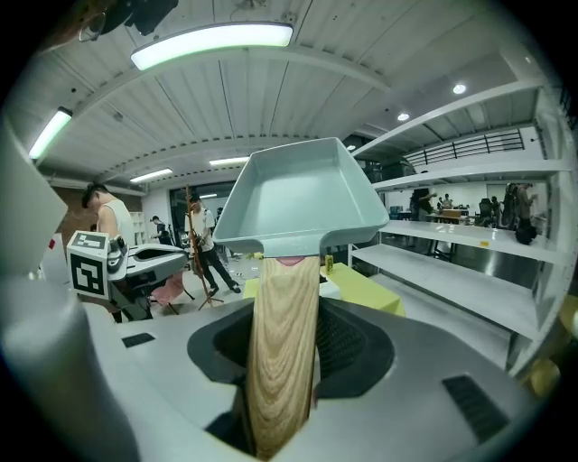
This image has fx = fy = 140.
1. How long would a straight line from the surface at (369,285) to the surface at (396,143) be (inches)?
53.2 inches.
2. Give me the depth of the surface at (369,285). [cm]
73.1 centimeters.
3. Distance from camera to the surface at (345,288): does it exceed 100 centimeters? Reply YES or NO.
NO.
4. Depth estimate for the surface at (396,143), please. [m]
1.005 meters.
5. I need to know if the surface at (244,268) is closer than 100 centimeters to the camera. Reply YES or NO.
NO.
